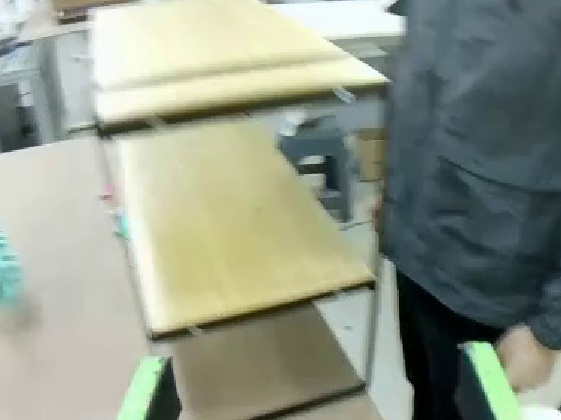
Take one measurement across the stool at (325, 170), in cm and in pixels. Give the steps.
True size: about 48.3 cm
Opposite edges: (302, 124), (349, 217)
Size in the image = sqrt((349 - 302)^2 + (217 - 124)^2) = 104 px
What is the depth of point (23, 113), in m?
2.629
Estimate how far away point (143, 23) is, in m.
0.558
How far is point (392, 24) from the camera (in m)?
1.992
